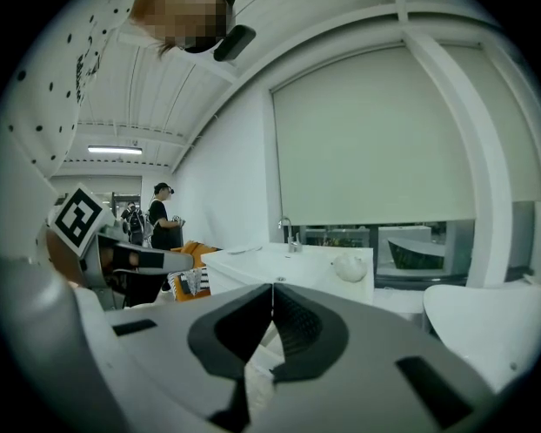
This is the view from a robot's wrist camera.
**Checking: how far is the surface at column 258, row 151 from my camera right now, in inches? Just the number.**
45.4

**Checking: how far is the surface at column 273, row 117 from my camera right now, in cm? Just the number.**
123.2

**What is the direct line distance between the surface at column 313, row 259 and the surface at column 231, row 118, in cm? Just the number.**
186.3

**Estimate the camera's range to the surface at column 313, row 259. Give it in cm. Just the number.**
75.0

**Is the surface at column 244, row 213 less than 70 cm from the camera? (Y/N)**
N

